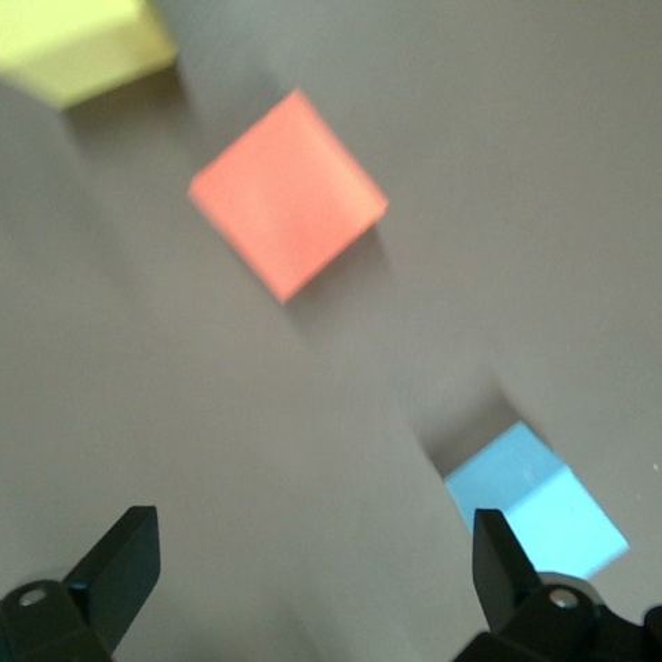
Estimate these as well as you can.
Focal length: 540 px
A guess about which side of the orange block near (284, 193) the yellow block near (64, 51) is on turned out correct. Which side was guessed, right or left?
Left
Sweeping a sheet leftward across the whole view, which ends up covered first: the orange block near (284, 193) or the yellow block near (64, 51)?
The orange block
